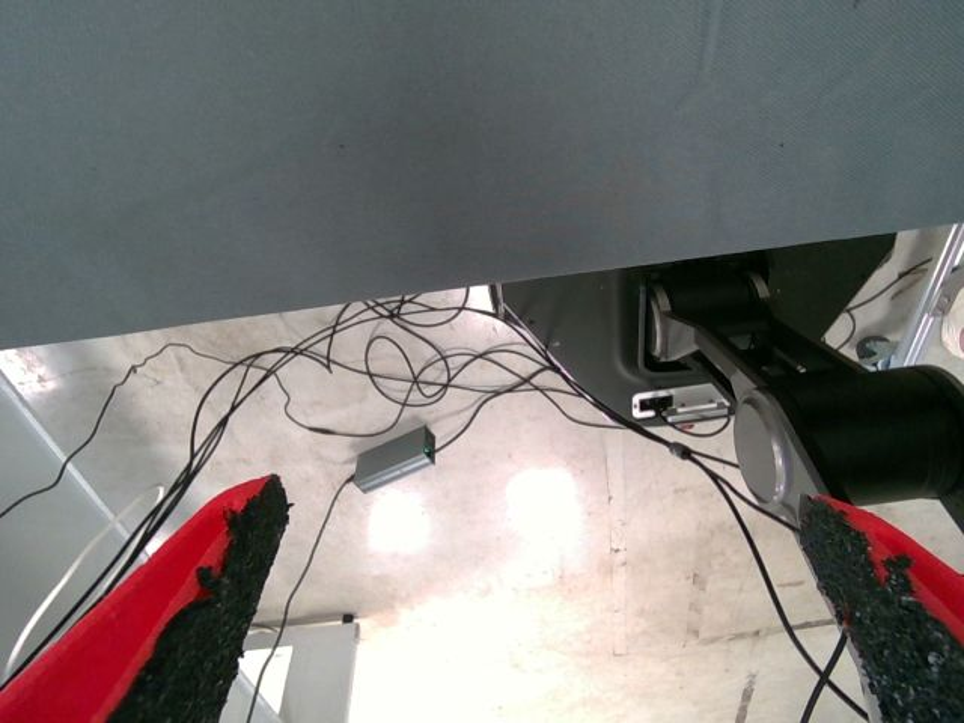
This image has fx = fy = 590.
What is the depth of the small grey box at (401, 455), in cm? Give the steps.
Physical size ≈ 21.4 cm
Edges: (354, 477), (433, 442)
Size in the image = sqrt((433 - 354)^2 + (477 - 442)^2) = 86 px
Depth = focal length * physical size / size in the image = 590 * 21.4 / 86 = 146.8 cm
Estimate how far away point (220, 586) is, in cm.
7.4
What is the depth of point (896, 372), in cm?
53.9
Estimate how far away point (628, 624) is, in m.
2.024
